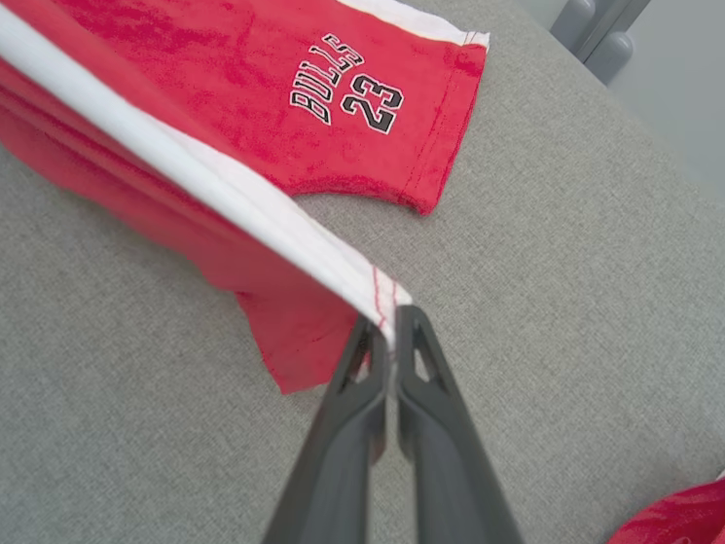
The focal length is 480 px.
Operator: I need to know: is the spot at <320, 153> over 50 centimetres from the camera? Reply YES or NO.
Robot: NO
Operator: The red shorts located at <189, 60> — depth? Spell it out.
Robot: Twenty-seven centimetres
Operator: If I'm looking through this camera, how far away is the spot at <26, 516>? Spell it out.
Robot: Twenty centimetres
